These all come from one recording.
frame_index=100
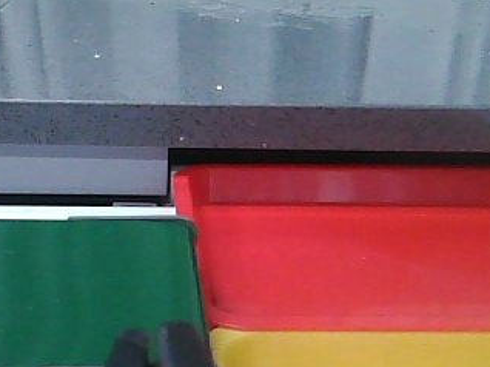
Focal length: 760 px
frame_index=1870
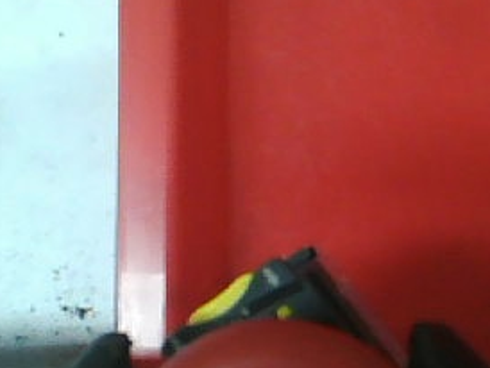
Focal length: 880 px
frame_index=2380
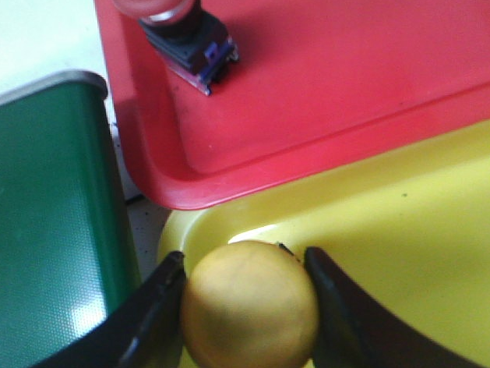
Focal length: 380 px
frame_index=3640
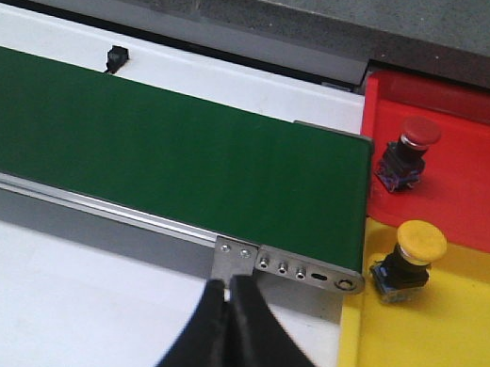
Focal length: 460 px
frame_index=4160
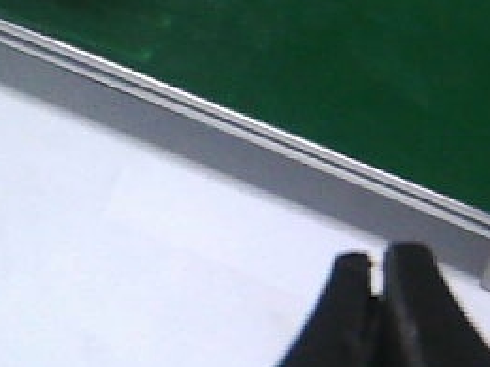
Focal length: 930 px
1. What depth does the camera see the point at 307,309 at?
Depth: 36.6 cm.
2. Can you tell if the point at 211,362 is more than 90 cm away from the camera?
no
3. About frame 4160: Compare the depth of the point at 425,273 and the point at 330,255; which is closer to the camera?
Pretty sure it's the point at 425,273.
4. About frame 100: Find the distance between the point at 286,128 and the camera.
It's 62.2 cm away.
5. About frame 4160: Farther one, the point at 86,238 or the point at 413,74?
The point at 86,238 lies farther out.
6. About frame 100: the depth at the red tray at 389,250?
Roughly 59.0 cm from the viewpoint.
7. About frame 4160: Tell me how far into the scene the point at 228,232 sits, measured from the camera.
That's 38.1 cm.
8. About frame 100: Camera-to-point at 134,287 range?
Somewhere near 38.8 cm.
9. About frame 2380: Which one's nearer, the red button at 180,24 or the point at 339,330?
The point at 339,330 is nearer.
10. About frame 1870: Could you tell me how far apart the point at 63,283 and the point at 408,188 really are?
The distance is about 9.2 cm.
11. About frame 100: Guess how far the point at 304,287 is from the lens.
Depth: 53.0 cm.
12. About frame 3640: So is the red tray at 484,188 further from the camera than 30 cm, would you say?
yes
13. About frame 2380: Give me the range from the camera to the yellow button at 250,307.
Approximately 9.6 cm.
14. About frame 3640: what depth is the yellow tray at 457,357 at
Roughly 38.0 cm from the viewpoint.
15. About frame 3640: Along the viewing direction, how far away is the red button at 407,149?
It's roughly 45.8 cm from the lens.
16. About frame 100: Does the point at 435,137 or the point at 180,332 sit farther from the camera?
It's the point at 435,137.
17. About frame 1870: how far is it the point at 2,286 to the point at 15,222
1.7 cm or so.
